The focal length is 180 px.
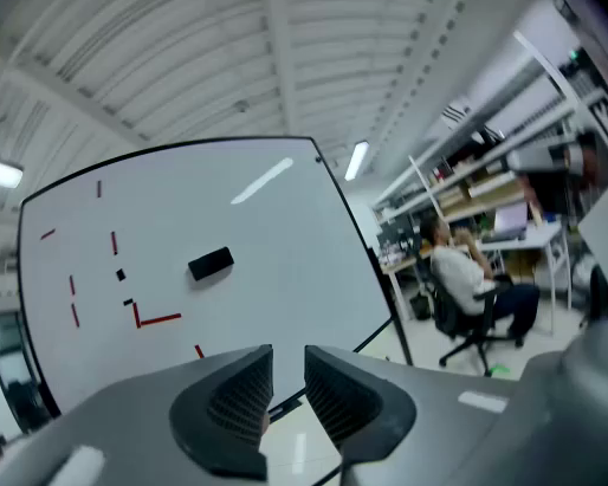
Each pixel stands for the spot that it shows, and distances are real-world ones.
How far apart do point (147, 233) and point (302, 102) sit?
227.2cm

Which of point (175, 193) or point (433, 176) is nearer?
point (175, 193)

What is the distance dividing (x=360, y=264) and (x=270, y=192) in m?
0.43

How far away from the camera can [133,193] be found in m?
0.38

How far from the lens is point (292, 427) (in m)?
0.84

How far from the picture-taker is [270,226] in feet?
1.84

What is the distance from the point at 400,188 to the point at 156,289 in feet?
13.61

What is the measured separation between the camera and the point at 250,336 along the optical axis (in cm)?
42.9

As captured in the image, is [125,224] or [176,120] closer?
[125,224]

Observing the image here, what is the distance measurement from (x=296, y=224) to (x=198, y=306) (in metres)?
0.40

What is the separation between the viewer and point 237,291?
452 millimetres

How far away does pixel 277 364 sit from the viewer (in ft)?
1.42

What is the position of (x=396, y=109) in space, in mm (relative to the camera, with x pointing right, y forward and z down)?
(1479, 2358, -2114)

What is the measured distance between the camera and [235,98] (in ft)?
4.81

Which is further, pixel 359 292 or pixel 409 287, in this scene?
pixel 409 287

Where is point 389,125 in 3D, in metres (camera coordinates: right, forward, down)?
(1.525, 2.768, -2.073)

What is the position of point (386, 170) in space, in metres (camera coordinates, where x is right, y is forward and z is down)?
(2.062, 4.216, -1.822)

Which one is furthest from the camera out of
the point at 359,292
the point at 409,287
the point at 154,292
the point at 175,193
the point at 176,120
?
the point at 409,287

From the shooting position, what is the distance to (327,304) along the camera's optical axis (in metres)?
0.57

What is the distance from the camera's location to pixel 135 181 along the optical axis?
39.5 centimetres

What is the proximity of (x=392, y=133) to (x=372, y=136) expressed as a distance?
572 mm

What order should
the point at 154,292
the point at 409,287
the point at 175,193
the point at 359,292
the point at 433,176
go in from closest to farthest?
the point at 154,292 → the point at 175,193 → the point at 359,292 → the point at 433,176 → the point at 409,287

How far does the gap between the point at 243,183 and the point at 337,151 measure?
3272 mm
